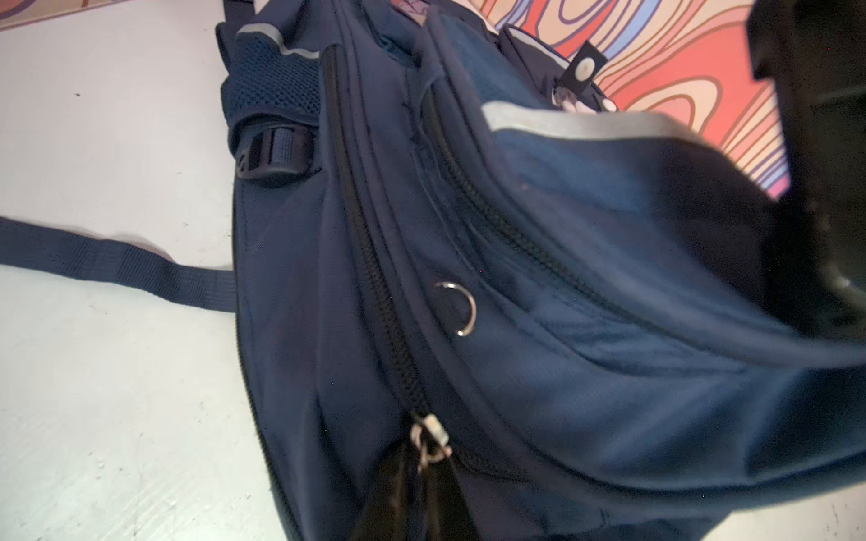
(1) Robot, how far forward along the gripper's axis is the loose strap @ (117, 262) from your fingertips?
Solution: 0.100 metres
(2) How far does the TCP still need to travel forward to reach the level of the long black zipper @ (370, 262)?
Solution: 0.028 metres
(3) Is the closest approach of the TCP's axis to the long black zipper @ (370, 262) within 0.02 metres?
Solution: no
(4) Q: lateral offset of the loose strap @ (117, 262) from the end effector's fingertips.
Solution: left by 0.174 metres
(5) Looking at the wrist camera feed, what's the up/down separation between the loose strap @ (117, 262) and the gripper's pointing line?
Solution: up by 0.011 metres
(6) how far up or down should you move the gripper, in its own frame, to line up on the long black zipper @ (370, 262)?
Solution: up by 0.045 metres
